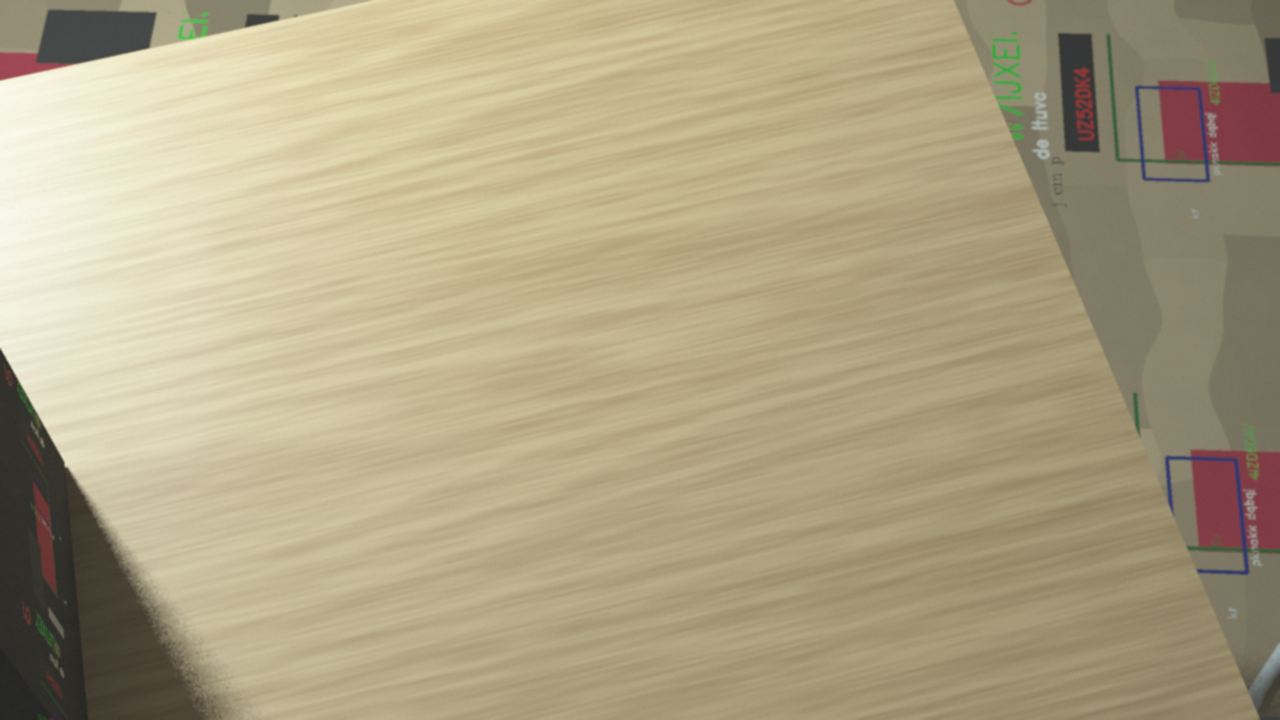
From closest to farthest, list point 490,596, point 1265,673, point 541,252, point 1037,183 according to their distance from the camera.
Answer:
point 490,596
point 541,252
point 1265,673
point 1037,183

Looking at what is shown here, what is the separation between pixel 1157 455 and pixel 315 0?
1.673 feet

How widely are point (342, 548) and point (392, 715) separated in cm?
4.2

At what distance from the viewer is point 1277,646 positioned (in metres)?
0.97

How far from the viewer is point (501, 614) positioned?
478 millimetres

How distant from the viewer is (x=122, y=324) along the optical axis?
1.700ft

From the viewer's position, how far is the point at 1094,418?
499mm

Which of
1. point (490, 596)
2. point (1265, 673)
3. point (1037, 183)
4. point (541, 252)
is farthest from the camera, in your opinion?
point (1037, 183)

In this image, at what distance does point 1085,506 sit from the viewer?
19.22 inches

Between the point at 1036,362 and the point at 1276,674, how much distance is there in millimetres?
514

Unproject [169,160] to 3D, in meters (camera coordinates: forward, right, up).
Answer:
(0.542, -0.118, 0.050)

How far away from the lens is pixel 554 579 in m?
0.48

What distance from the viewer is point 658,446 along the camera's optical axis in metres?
0.50

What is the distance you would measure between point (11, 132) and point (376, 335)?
0.11 meters

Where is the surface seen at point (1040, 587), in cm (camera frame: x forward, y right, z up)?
(47.9, 8.9, -5.1)

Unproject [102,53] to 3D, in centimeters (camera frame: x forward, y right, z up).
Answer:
(116.0, -29.0, 16.5)

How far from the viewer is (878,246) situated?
0.52m

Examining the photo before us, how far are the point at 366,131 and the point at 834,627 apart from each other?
0.18 metres

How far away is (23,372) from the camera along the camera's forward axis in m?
0.51

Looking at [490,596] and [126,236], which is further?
[126,236]

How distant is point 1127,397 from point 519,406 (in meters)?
0.60

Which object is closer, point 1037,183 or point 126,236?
point 126,236

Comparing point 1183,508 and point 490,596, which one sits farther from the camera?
point 1183,508
